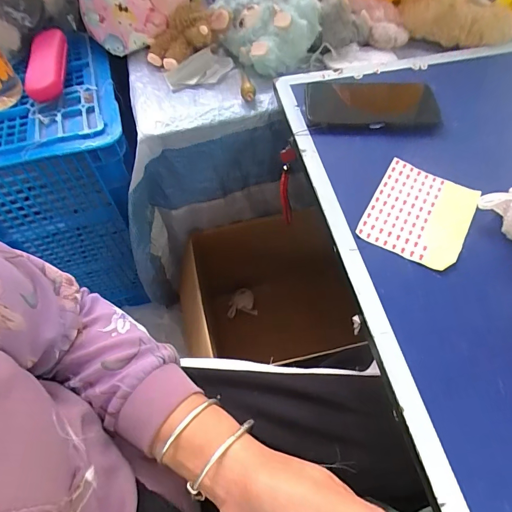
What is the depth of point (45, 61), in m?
0.51
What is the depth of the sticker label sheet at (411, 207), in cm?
38.8
